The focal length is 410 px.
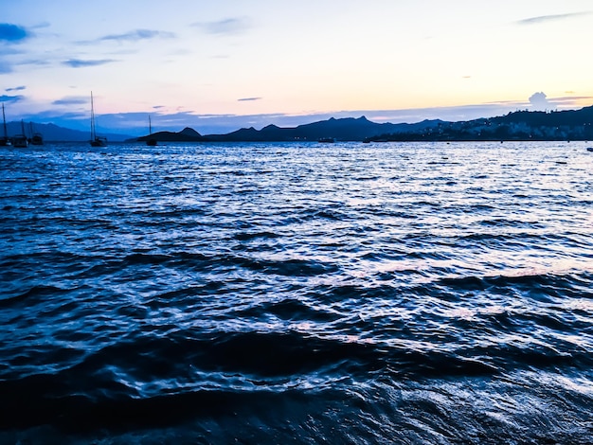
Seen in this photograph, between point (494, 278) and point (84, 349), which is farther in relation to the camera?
point (494, 278)

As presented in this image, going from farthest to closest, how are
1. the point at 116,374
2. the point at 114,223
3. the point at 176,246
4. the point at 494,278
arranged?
the point at 114,223, the point at 176,246, the point at 494,278, the point at 116,374

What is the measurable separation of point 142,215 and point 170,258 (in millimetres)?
10845

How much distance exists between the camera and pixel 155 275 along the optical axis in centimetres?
1329

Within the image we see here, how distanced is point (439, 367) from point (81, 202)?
29.8m

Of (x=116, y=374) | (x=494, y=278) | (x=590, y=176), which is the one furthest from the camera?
(x=590, y=176)

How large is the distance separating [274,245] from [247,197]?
688 inches

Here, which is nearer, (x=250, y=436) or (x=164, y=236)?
(x=250, y=436)

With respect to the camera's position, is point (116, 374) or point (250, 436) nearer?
point (250, 436)

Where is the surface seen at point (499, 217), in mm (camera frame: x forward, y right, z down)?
(25109, 12579, -323)

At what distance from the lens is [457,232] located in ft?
67.7

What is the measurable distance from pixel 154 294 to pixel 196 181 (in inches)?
1574

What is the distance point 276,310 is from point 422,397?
4.72 meters

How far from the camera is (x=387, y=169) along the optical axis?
73.1 m

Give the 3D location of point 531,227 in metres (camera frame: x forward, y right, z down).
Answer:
(22.14, 12.85, 0.28)

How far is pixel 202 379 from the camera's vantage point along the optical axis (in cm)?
735

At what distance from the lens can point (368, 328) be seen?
9.45m

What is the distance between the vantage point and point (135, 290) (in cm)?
1198

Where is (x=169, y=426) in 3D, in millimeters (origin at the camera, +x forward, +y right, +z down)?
(6012, -1888, 3026)

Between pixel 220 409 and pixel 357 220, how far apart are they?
18.8 metres

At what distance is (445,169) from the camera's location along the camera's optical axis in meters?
75.3

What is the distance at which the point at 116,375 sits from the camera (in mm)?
7484

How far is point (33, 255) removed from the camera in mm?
15688
